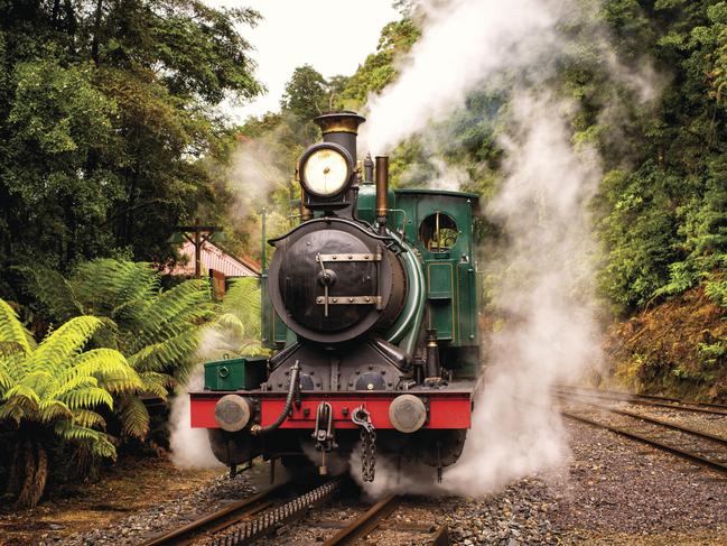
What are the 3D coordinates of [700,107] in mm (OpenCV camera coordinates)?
(6274, -3085, 14867)

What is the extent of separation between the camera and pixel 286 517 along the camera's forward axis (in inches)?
197

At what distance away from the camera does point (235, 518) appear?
17.8 ft

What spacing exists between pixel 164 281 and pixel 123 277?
19.6 feet

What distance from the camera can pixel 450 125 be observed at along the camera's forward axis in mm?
17406

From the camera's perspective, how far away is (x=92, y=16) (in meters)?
11.3

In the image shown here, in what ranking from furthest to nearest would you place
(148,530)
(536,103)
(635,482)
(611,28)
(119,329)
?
(536,103)
(611,28)
(119,329)
(635,482)
(148,530)

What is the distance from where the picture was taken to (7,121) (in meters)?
8.45

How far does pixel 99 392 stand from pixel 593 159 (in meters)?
13.6

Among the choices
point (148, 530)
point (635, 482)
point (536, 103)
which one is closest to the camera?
point (148, 530)

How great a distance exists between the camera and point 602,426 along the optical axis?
10078mm

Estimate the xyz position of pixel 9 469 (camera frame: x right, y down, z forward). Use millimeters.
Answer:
(-2717, 1505, 6133)

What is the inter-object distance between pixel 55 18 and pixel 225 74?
363 centimetres

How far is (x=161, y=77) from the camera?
13305 millimetres

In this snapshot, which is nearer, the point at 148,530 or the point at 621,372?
the point at 148,530

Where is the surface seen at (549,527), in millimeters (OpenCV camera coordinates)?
(1199, 1640, 5152)

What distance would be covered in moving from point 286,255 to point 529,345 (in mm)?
14839

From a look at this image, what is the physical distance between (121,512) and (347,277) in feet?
7.85

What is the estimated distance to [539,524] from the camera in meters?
5.24

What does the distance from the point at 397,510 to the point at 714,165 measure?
1028 cm

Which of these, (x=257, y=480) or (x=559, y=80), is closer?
(x=257, y=480)

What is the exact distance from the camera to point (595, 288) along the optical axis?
16766 millimetres

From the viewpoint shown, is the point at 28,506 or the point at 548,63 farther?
the point at 548,63
